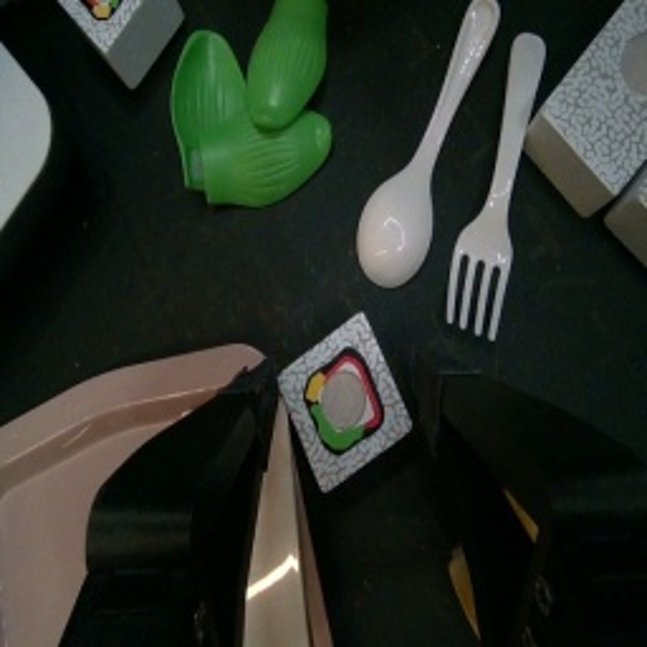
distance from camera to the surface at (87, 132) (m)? 0.192 meters
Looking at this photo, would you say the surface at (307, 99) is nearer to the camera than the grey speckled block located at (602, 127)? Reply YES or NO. NO
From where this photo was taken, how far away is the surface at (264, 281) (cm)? 16.9 centimeters
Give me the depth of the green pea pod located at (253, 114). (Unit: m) 0.167 meters
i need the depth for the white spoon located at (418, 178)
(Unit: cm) 16.1 centimeters
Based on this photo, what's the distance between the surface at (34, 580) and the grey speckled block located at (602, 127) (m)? 0.257 meters
